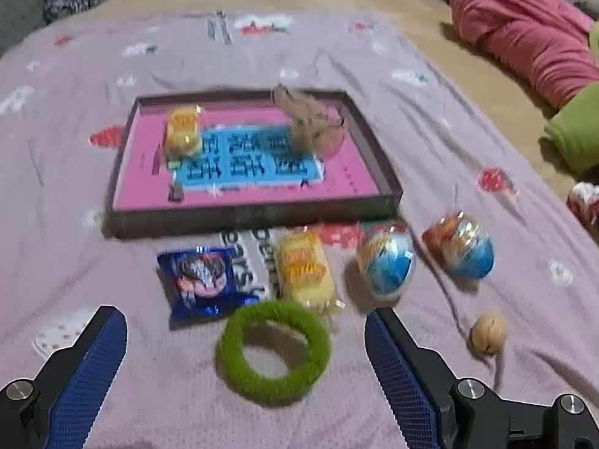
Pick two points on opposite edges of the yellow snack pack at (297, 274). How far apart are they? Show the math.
Real span ≈ 4.1 cm
Edges: (280, 279), (329, 267)
Span in the image = √((329 - 280)² + (279 - 267)²) = 50 px
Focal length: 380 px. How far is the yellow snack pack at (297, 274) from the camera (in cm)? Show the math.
Distance from the camera = focal length × real span / span in the image = 380 × 4.1 / 50 = 31.2 cm
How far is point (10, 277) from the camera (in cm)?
30.9
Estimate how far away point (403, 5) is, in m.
1.168
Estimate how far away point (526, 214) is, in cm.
37.9
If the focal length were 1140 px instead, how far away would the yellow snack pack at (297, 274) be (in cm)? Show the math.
Distance from the camera = focal length × real span / span in the image = 1140 × 4.1 / 50 = 93.5 cm
